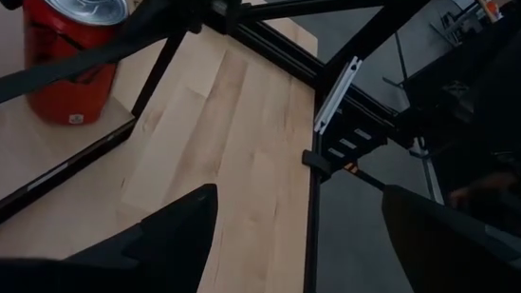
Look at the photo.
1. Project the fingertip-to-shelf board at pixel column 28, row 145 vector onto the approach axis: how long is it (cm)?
14.2
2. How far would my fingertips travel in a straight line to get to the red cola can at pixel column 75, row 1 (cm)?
20.1
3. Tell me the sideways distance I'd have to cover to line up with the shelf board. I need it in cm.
21.6 to the left
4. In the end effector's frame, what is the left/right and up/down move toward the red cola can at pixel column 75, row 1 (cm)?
14.0 to the left / 7.7 up
